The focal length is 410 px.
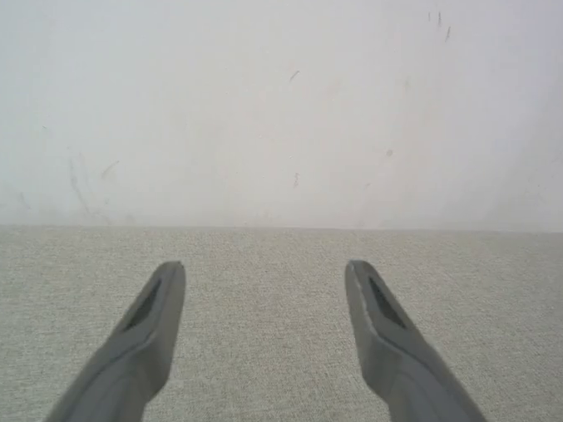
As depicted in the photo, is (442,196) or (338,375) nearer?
(338,375)

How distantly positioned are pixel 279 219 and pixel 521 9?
399 mm

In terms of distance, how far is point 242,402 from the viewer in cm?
20.1

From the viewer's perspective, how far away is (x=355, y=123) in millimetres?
517

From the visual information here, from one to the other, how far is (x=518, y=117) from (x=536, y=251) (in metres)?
0.242

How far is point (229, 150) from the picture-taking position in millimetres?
491

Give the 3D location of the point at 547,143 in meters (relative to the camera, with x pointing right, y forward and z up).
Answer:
(0.402, 0.617, 0.102)

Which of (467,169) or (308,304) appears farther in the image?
(467,169)

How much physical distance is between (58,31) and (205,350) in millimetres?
339

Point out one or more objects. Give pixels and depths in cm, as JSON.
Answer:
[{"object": "white wall", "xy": [282, 76], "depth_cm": 46.2}]

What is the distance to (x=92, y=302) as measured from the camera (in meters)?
0.252

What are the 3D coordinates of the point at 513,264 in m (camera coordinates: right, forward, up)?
(0.217, 0.384, -0.051)

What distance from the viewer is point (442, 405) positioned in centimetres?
6.3

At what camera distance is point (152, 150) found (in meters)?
0.467

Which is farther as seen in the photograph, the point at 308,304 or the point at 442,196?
the point at 442,196

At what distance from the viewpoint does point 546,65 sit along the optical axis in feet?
1.786

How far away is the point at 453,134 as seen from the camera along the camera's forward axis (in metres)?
0.564

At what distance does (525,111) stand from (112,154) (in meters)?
0.551
